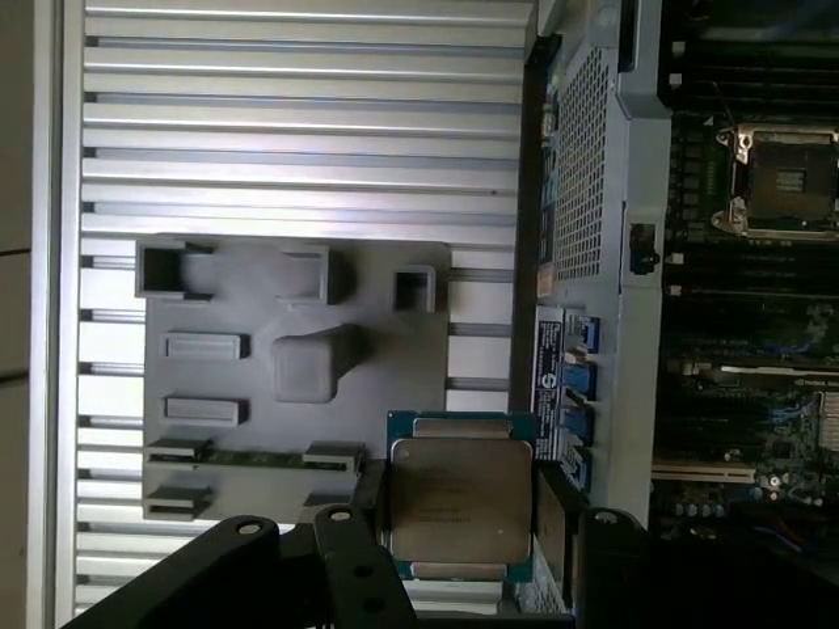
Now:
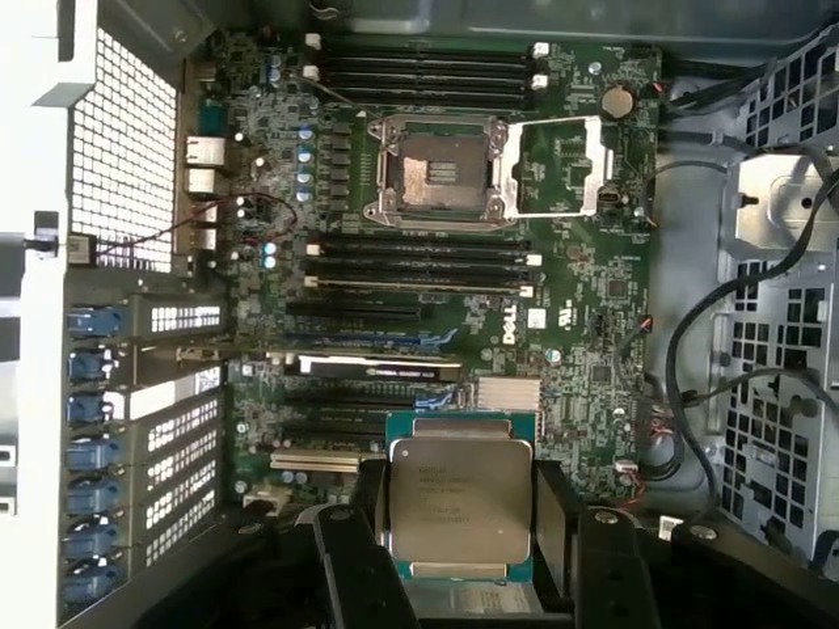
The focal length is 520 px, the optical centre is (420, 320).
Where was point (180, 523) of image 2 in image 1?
hidden
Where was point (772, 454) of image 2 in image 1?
out of view
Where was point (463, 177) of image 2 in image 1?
[810, 186]
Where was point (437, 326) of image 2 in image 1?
[779, 335]
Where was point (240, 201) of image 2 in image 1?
hidden
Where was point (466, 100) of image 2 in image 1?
[814, 108]
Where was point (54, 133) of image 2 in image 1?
[657, 144]
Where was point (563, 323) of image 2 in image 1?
out of view
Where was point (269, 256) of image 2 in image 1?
hidden
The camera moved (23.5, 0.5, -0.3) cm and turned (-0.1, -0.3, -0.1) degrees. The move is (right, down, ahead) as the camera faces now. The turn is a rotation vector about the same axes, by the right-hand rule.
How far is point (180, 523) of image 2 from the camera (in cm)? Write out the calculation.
In image 1: hidden, so can't triangulate
Estimated depth ≈ 29.7 cm
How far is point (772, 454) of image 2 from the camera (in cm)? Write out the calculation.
In image 1: out of view, so can't triangulate
Estimated depth ≈ 30.9 cm
